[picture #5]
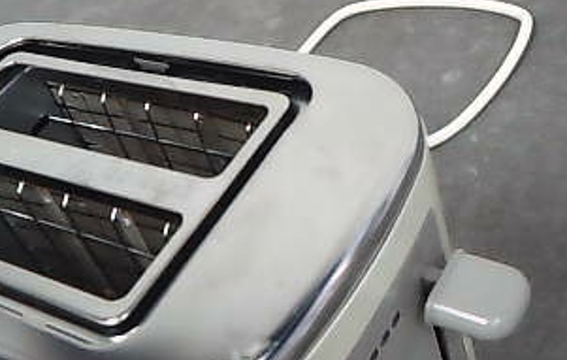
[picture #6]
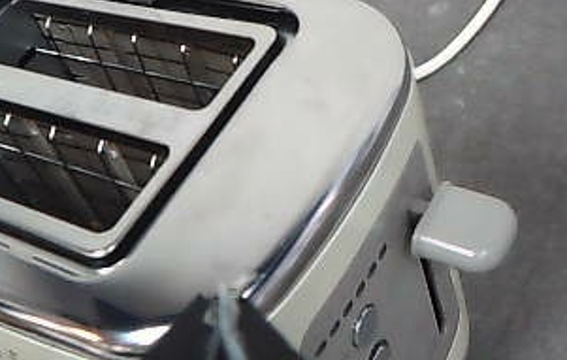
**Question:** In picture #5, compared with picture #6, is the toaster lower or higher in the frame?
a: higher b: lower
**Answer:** b

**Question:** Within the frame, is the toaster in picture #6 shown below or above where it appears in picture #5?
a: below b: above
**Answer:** b

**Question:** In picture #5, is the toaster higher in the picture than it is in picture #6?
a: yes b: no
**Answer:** b

